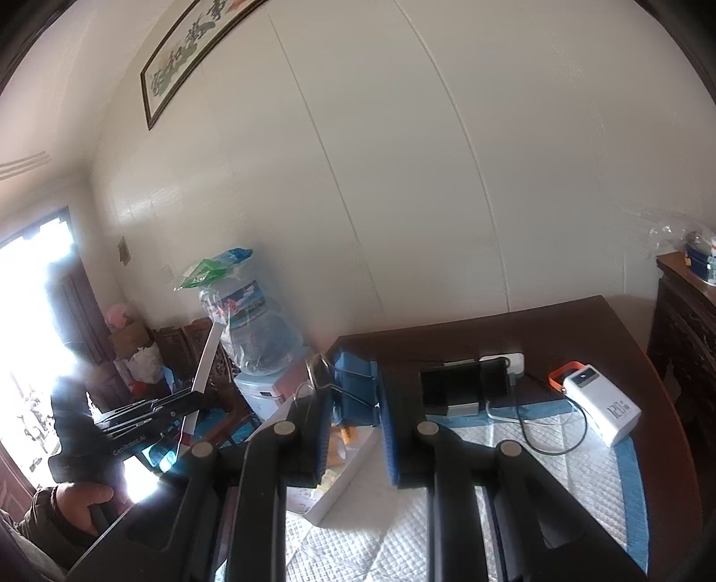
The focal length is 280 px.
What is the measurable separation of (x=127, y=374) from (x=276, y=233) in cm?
210.2

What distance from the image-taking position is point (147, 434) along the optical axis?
15.0 cm

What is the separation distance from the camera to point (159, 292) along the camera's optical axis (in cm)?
155.1

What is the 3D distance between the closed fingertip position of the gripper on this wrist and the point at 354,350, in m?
0.68

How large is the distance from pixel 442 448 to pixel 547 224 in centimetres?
71.1

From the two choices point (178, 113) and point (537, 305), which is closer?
point (537, 305)

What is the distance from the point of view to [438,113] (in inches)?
21.61

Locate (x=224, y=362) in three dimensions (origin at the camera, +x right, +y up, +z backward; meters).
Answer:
(-0.669, -0.304, -1.273)

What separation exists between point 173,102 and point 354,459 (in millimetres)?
1547

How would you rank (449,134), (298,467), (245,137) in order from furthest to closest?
(245,137)
(449,134)
(298,467)

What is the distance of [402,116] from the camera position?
0.59m

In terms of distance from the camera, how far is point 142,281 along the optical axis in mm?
1637

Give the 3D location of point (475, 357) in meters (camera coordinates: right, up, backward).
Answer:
(0.262, -0.122, -0.562)

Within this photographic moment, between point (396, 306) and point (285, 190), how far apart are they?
515mm

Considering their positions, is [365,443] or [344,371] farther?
[365,443]

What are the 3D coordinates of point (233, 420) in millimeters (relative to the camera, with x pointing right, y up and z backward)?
(-504, -484, -984)

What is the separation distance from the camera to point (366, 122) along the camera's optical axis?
0.63 m

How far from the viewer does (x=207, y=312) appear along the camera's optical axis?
34.01 inches

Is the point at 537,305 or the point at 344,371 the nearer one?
the point at 344,371

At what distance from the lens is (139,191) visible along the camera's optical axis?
1208mm

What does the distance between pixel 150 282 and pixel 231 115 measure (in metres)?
1.39

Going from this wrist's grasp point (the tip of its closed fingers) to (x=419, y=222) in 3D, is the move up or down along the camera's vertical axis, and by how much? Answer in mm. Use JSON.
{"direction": "up", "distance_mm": 249}

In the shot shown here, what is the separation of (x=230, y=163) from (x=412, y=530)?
115.0 cm

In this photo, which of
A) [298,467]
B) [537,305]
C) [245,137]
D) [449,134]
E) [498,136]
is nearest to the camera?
[298,467]

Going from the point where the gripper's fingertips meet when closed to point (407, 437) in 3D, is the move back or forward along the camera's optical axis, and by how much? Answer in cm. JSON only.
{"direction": "back", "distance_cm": 5.6}

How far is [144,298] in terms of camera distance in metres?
1.75

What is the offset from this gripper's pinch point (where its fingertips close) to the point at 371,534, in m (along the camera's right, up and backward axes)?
(0.019, -0.277, -0.146)
